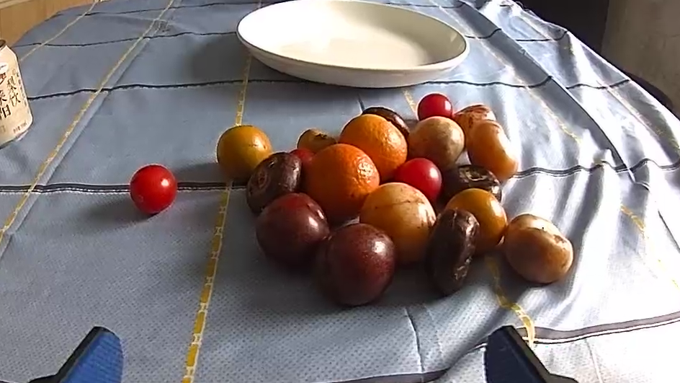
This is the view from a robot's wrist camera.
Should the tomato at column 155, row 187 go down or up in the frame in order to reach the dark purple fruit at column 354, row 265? Down.
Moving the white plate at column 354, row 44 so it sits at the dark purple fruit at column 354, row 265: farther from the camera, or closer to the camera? Closer.
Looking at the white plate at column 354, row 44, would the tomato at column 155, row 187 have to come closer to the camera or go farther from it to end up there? Farther.
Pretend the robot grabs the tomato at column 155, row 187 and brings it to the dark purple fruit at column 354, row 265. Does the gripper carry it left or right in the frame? Right.
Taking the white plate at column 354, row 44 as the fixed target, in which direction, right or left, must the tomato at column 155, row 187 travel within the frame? Right.
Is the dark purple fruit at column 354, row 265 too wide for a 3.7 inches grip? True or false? False.
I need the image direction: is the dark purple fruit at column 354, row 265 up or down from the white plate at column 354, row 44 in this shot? Down.
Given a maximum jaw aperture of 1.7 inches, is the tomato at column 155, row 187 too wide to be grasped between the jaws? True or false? False.
